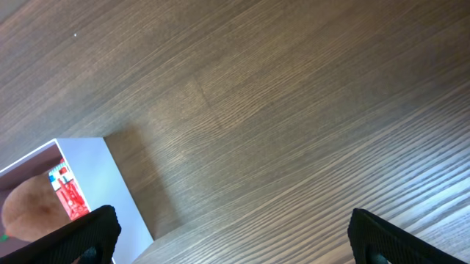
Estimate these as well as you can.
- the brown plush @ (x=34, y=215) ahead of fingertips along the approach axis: 17.0cm.
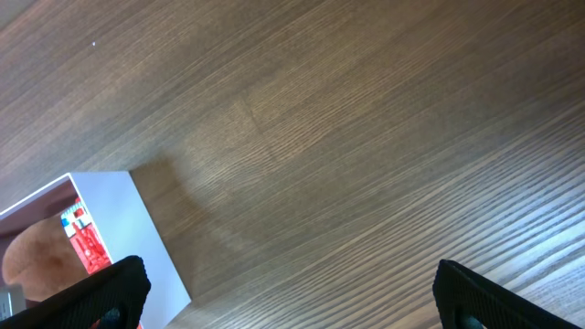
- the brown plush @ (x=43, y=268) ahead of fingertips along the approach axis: 17.0cm.
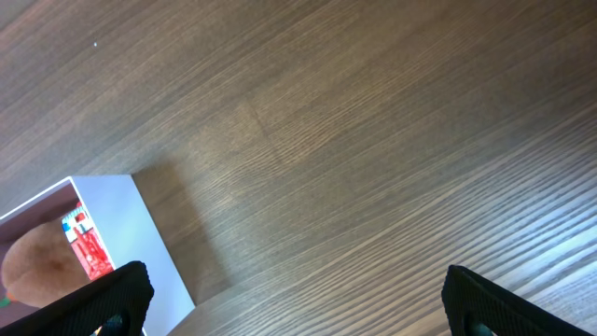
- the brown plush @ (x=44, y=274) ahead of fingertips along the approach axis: 17.0cm.
